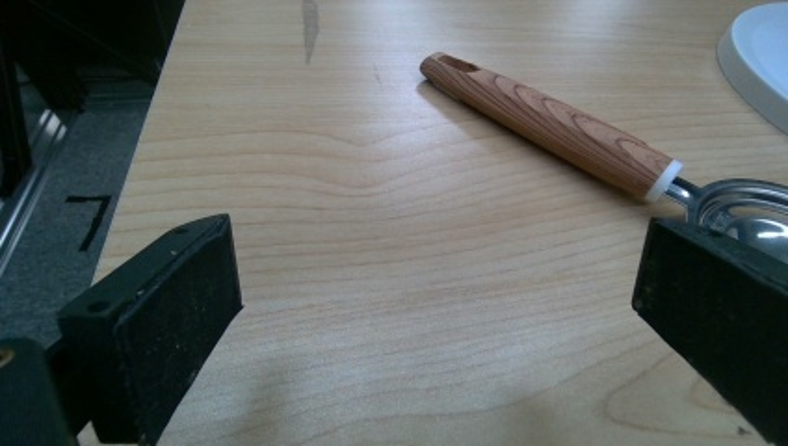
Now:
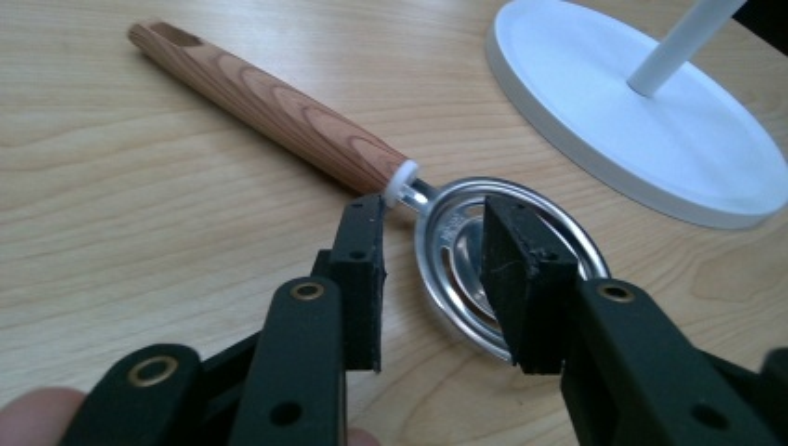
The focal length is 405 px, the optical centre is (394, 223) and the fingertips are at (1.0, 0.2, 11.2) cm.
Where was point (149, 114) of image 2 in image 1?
[440, 123]
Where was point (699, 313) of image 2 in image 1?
out of view
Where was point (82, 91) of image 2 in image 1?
[394, 108]
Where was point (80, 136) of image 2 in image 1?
[400, 139]
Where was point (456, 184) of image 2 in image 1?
[719, 185]
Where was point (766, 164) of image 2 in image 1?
out of view
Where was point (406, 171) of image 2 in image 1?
[673, 169]
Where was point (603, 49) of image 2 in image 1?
out of view
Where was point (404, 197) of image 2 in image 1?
[668, 192]
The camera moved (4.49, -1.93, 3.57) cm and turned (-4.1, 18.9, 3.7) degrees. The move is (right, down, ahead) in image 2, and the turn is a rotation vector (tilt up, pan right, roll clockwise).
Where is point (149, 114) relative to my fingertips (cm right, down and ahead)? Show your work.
Same point in image 1: (440, 123)
Lens distortion: small
With the camera's turn undone = (440, 123) rotated by (4.1, -18.9, -3.7) degrees = (296, 91)
Parallax in x = 296 − 149 = 147 px
Pixels from centre = 296 − 394 = -98 px
Depth = (focal length × move right − pixels from centre × move ahead) ÷ parallax = (405 × 4.49 − (-98) × 3.57) ÷ 147 = (1818.45 − (-349.86)) ÷ 147 = 2168.31 ÷ 147 = 14.8 cm
Right of the camera = (x − centre x) × depth ÷ focal length = (149 − 394) × 14.8 ÷ 405 = -9.0 cm
Down from the camera = (y − centre y) × depth ÷ focal length = (114 − 223) × 14.8 ÷ 405 = -4.0 cm
From the fingertips = (right, down, depth) − fingertips = (-9.0, -4.0, 14.8) − (1.0, 0.2, 11.2) = (-10.0, -4.2, 3.6) cm
Between the fingers? no
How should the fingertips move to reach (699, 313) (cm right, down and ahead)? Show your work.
Same point in image 1: out of view, so can't triangulate
Depth ≈ 16.9 cm
Right of the camera ≈ 12.9 cm
Down from the camera ≈ 3.8 cm
From the fingertips = (right, down, depth) − fingertips = (12.9, 3.8, 16.9) − (1.0, 0.2, 11.2) = (11.9, 3.6, 5.7) cm
Between the fingers? no
